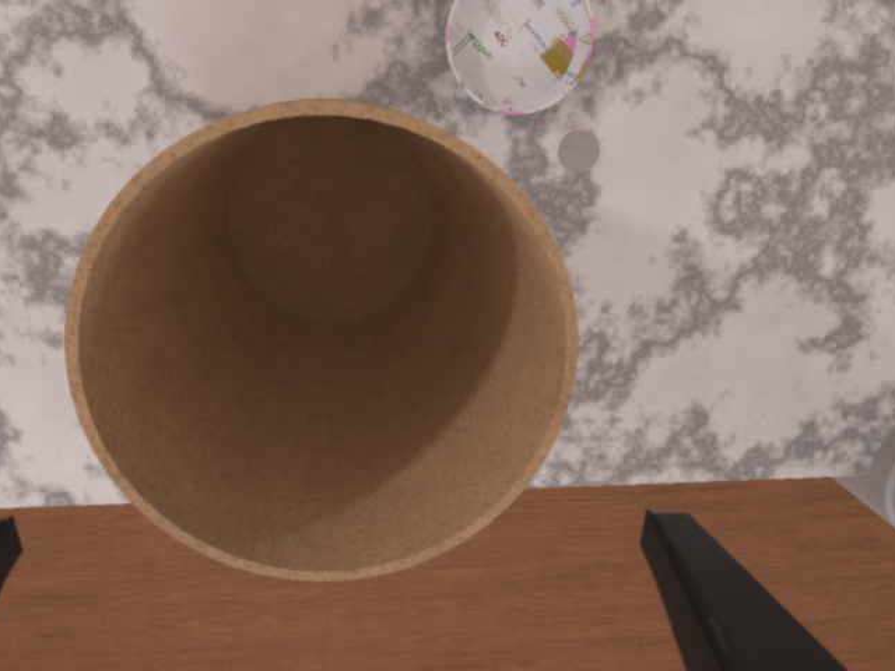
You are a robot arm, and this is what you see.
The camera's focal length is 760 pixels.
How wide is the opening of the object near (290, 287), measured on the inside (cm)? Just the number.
13.3
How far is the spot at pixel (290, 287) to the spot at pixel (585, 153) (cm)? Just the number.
17.9
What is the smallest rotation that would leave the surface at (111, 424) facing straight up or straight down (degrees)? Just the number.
90
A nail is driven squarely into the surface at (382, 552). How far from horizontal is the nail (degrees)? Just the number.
0
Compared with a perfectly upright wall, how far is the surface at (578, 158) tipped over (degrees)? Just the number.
90
